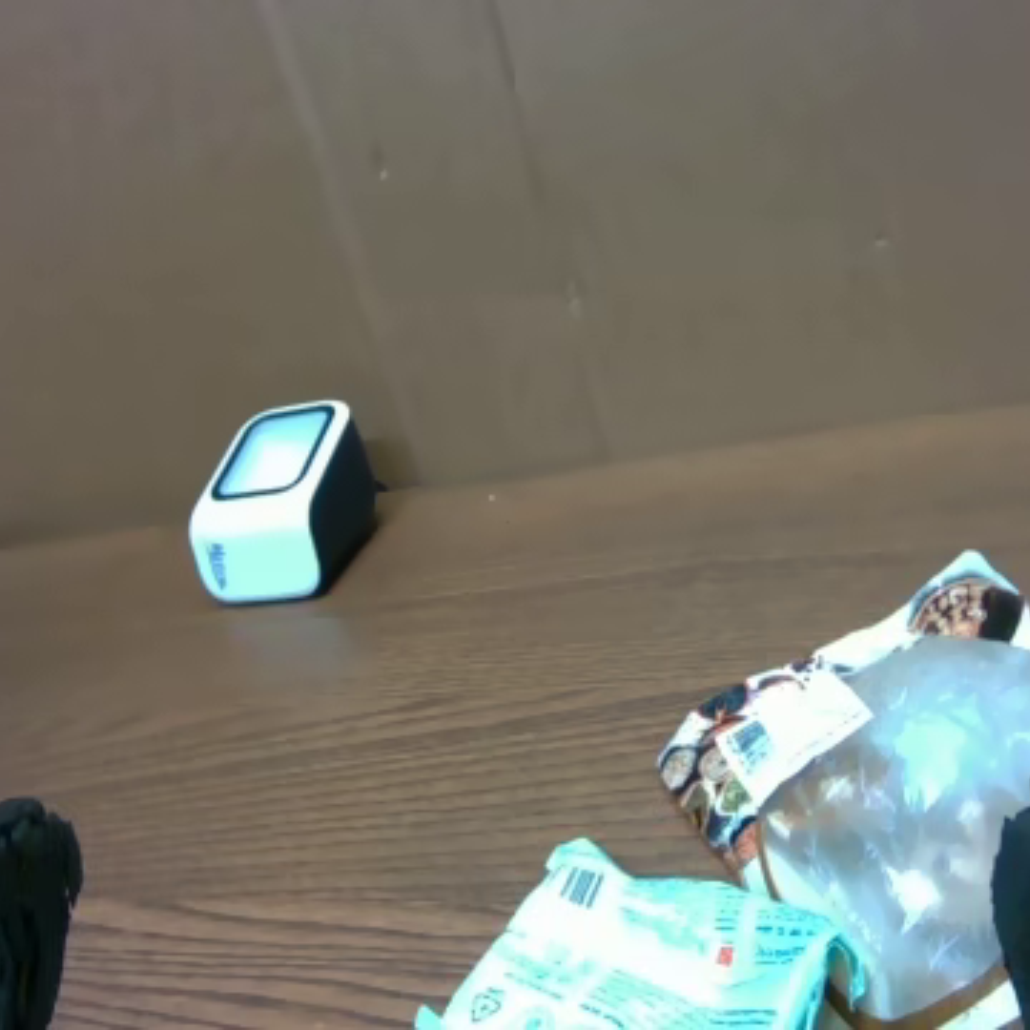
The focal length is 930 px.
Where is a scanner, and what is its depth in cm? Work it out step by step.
Position in the image: (278, 499)
Endpoints: (192, 515), (376, 492)
Apparent span = sqrt((376 - 192)**2 + (515 - 492)**2) = 185 px
Physical span ~ 12.0 cm
Distance = focal length * physical span / apparent span = 930 * 12.0 / 185 = 60.3 cm
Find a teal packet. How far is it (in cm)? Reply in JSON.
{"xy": [648, 959], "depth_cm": 26.5}
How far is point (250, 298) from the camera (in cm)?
66.2
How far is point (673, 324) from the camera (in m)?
0.596
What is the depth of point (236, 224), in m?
0.637
